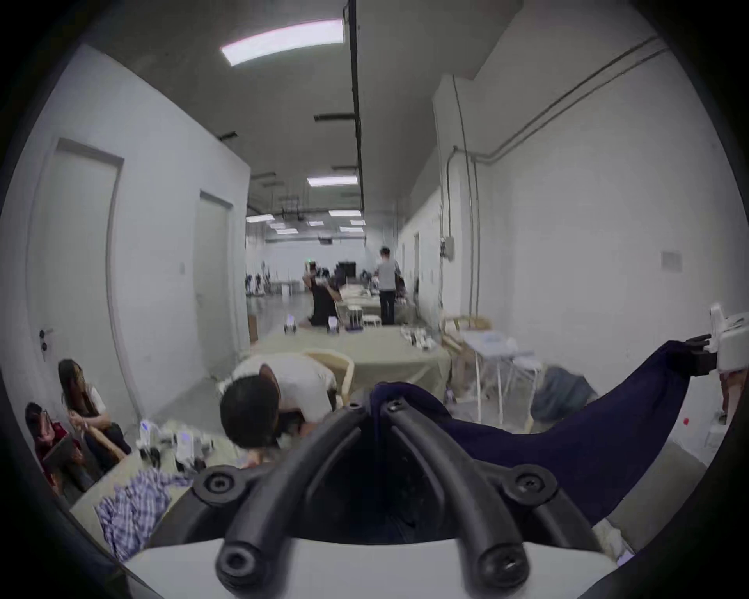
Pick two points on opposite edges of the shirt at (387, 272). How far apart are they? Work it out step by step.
Actual size: about 67.1 cm
Edge pixels: (386, 259), (390, 290)
Size in the image = sqrt((390 - 386)^2 + (290 - 259)^2) = 31 px
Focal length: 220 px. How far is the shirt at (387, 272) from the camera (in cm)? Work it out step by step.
Distance from the camera = focal length * actual size / size in the image = 220 * 67.1 / 31 = 476.2 cm
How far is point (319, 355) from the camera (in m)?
1.41
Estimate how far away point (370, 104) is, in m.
3.76
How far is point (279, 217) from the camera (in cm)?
705.4
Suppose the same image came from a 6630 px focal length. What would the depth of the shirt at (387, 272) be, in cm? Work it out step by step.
Distance from the camera = focal length * actual size / size in the image = 6630 * 67.1 / 31 = 14350.7 cm
